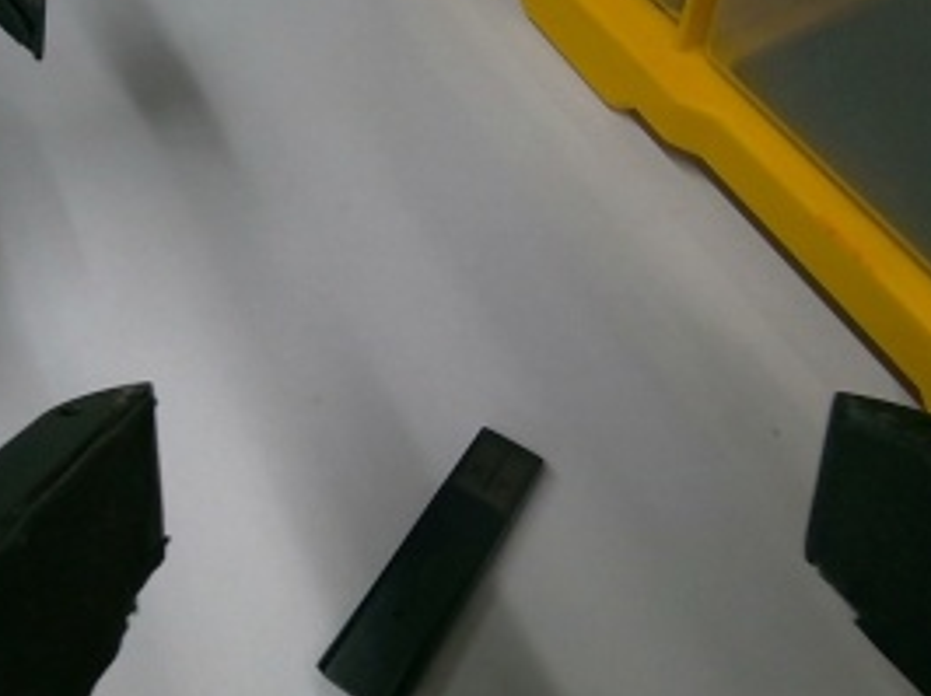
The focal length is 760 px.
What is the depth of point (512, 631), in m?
0.155
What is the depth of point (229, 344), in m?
0.195
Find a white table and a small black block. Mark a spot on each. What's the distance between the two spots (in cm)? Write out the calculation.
White table: pixel (281, 260), depth ≈ 20.6 cm
Small black block: pixel (432, 571), depth ≈ 15.4 cm
Difference across the image ≈ 8.0 cm
Depth difference = 20.6 - 15.4 = 5.2 cm
Distance = √(difference across the image² + depth difference²) = √(8.0² + 5.2²) = 9.5 cm
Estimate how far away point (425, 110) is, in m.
0.228
